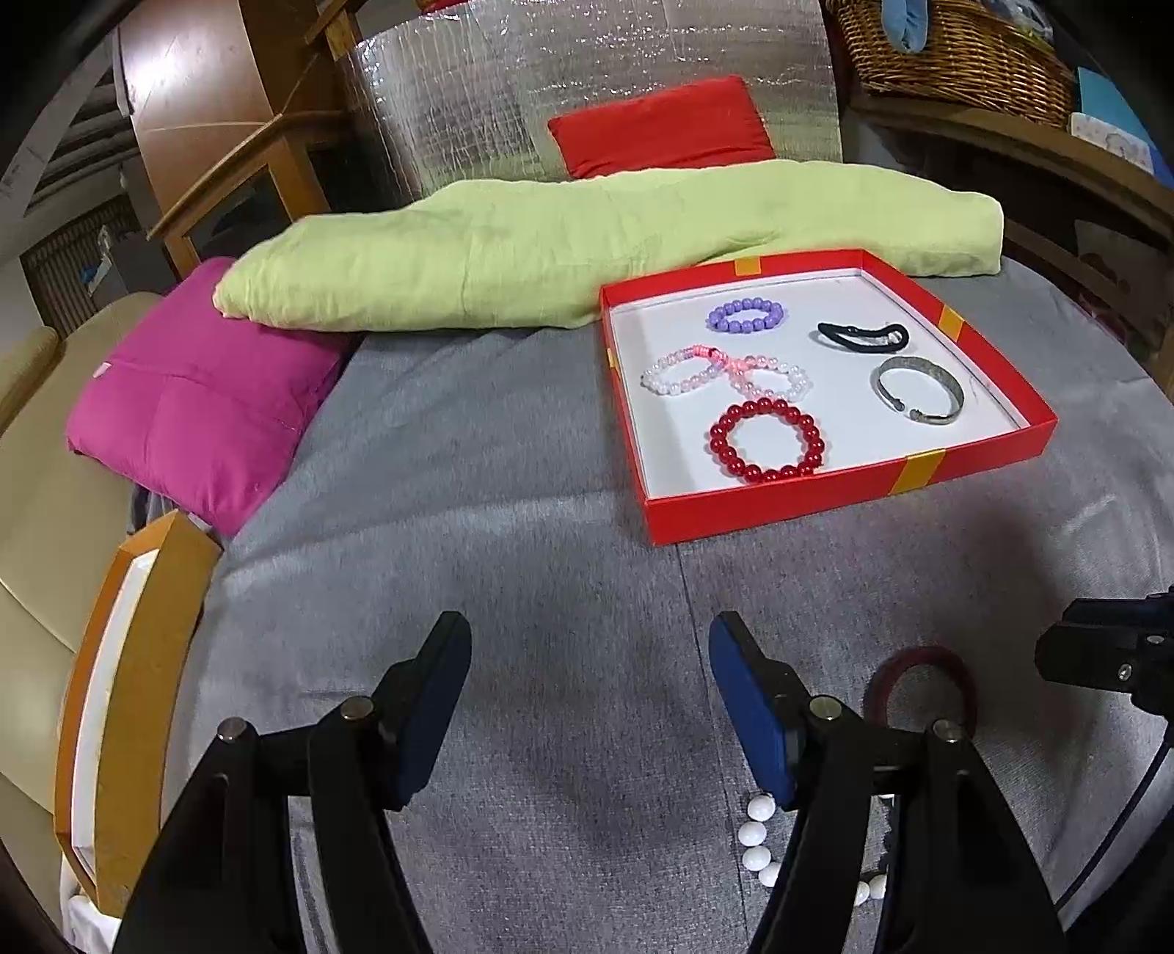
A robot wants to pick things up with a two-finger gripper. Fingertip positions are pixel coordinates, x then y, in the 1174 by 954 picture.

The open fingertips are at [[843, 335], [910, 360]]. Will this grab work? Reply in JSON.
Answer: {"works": false, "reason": "slips"}

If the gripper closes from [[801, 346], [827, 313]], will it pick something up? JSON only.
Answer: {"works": false, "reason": "slips"}

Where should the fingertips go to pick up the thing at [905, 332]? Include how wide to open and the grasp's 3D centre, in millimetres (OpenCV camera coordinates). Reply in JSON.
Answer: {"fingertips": [[806, 335], [916, 350]], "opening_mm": 85, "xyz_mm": [195, -114, 260]}

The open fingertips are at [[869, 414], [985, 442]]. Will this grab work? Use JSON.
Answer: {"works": false, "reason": "slips"}

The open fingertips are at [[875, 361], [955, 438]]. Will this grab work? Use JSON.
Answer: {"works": true}

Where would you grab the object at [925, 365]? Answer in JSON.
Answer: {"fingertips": [[861, 372], [975, 418]]}

